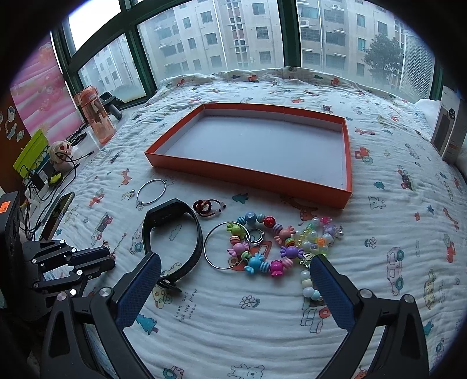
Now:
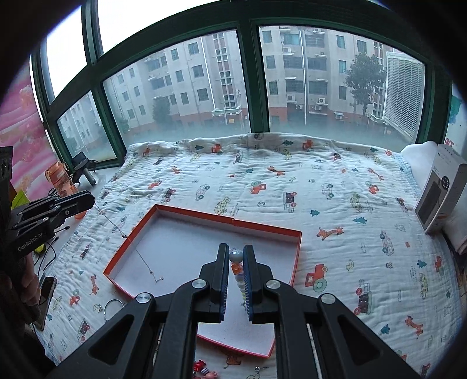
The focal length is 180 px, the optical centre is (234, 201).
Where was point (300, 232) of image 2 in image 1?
[344, 119]
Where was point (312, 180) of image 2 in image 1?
[343, 102]
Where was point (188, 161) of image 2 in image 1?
[227, 86]
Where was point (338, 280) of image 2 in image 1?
[381, 160]
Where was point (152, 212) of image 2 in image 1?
[199, 110]
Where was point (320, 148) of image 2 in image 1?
[345, 86]
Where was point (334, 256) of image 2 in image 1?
[373, 145]
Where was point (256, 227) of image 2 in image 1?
[306, 114]
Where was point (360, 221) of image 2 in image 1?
[387, 132]
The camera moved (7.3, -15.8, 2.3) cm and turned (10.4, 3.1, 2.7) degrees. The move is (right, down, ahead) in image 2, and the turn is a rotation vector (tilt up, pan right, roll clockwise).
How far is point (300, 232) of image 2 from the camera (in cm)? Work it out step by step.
In image 1: (344, 119)
Lens distortion: too large to triangulate
Depth by eye ≈ 26.6 cm
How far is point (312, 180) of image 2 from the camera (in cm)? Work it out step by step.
In image 1: (343, 102)
Lens distortion: too large to triangulate
Depth by eye ≈ 39.5 cm
